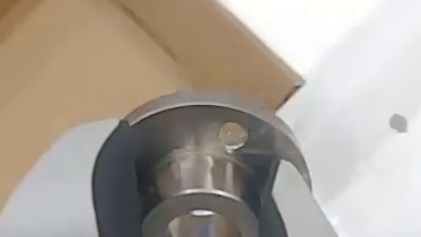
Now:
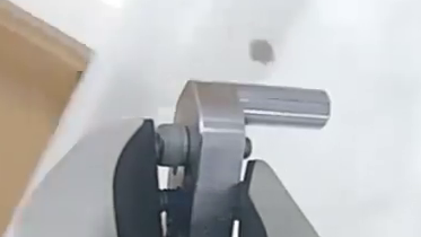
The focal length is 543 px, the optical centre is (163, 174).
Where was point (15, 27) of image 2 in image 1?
[257, 42]
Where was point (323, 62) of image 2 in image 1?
out of view
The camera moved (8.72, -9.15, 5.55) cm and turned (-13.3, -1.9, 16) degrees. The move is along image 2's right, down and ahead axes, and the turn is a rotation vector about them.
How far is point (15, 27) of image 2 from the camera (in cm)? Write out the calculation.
In image 1: (257, 42)
Lens distortion: small
Corrected for the turn = (257, 42) rotated by (13.3, 1.9, -16) degrees = (222, -128)
Parallax in x = 222 - 15 = 207 px
Pixels from centre = 222 - 163 = 59 px
Depth = (focal length × move right - pixels from centre × move ahead) / parallax = (543 × 8.72 - 59 × 5.55) / 207 = (4734.96 - 327.45) / 207 = 4407.51 / 207 = 21.3 cm
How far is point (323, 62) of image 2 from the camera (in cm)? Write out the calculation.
In image 1: out of view, so can't triangulate
Estimated depth ≈ 26.5 cm
